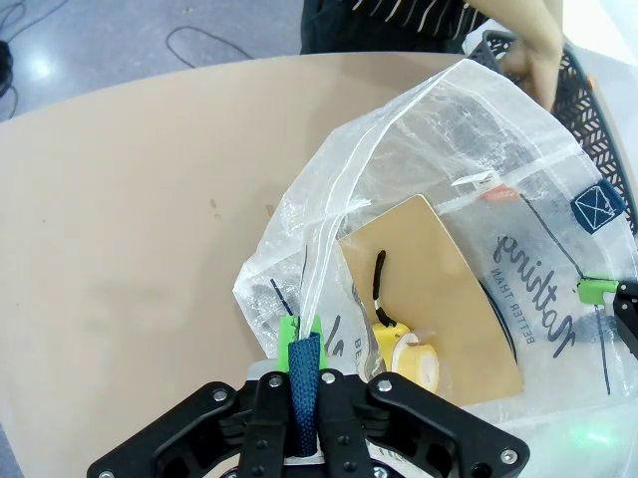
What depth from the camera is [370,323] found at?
251mm

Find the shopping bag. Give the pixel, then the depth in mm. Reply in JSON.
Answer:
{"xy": [517, 199], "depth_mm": 181}

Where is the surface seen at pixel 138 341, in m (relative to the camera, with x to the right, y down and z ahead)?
(-0.187, 0.083, 0.318)

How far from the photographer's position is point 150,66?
128.1 centimetres

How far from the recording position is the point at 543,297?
0.202m

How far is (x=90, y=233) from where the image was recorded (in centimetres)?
31.9

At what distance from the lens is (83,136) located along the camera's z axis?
1.074ft

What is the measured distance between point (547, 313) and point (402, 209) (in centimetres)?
11.9

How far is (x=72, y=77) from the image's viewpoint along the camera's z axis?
46.76 inches

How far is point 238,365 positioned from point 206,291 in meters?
0.081

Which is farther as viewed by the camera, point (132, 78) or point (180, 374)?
point (132, 78)

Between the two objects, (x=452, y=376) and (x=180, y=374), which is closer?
(x=452, y=376)

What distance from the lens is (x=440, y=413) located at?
0.303 ft

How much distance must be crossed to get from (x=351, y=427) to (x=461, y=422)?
0.101ft

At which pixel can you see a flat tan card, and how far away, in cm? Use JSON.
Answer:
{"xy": [429, 288], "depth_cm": 22.6}

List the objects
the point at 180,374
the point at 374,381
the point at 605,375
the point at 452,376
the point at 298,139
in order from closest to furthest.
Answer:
1. the point at 374,381
2. the point at 605,375
3. the point at 452,376
4. the point at 180,374
5. the point at 298,139

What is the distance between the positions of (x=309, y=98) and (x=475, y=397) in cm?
36.6

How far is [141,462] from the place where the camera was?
71 millimetres

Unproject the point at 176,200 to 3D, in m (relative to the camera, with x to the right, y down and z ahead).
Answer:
(-0.155, -0.059, 0.349)
